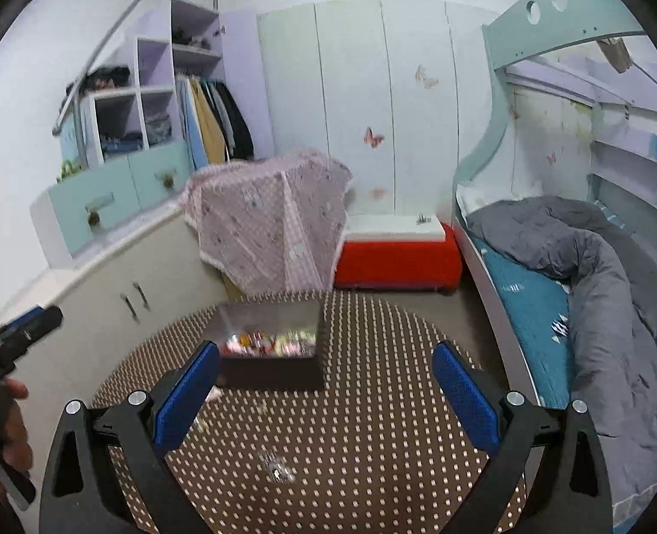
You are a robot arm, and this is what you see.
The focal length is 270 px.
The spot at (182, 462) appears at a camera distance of 7.8 in.
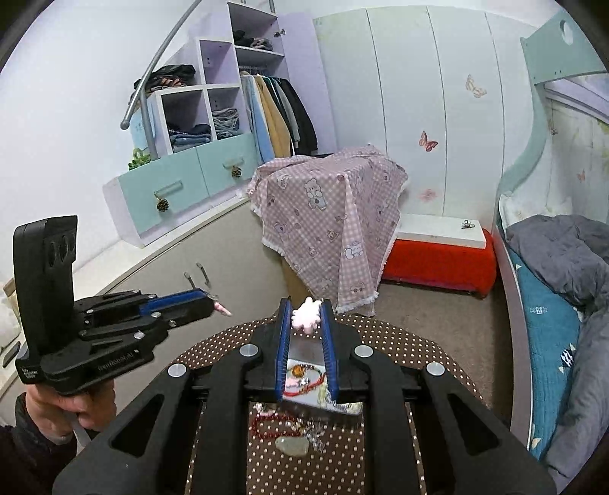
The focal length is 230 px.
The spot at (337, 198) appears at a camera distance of 35.7 in.
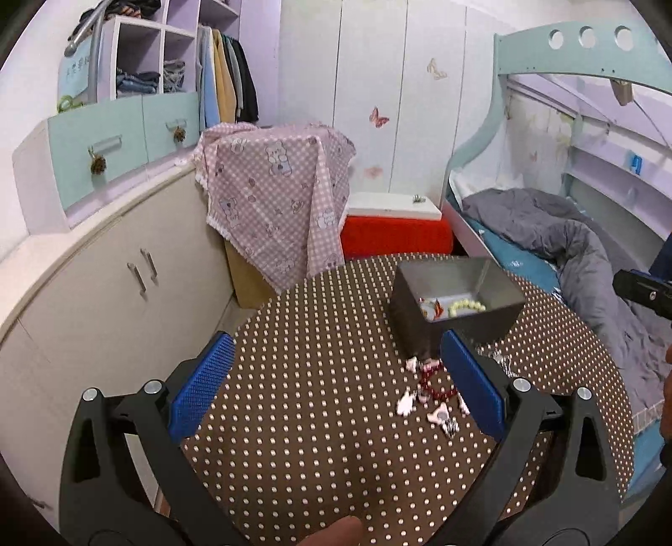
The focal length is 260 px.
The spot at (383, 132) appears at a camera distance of 57.4 in.
